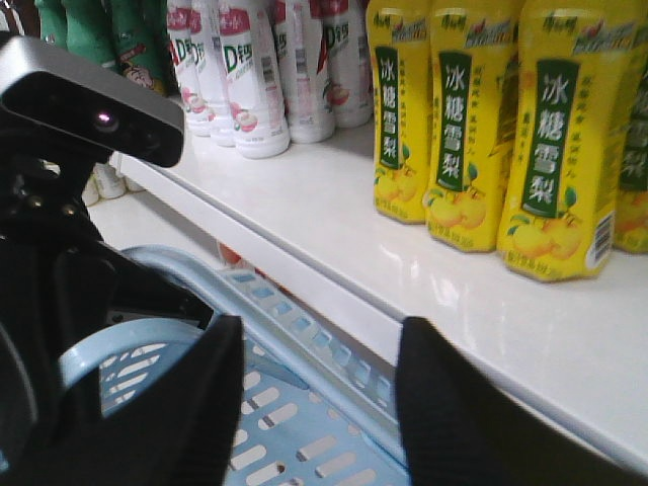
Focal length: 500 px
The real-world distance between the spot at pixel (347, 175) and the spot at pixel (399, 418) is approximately 41.7 centimeters.
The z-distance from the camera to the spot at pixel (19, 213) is 19.5 centimeters.
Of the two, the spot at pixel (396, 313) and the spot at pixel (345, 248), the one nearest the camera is the spot at pixel (396, 313).
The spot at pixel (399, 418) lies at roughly 11.5 centimeters from the camera.
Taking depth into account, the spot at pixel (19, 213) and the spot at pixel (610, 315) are 31.1 centimeters apart.
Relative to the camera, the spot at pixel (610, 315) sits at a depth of 30.0 centimeters.
